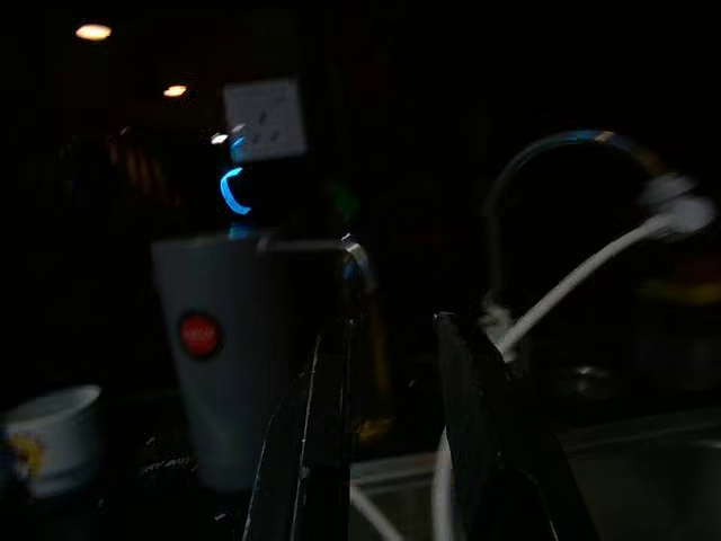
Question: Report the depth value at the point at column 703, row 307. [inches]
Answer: Around 20 inches.

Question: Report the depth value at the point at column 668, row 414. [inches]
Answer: Around 20 inches.

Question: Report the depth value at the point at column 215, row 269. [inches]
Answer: Around 15 inches.

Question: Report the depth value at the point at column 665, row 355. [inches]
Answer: Around 21 inches.

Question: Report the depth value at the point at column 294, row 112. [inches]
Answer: Around 20 inches.

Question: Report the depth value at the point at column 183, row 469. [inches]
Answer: Around 19 inches.

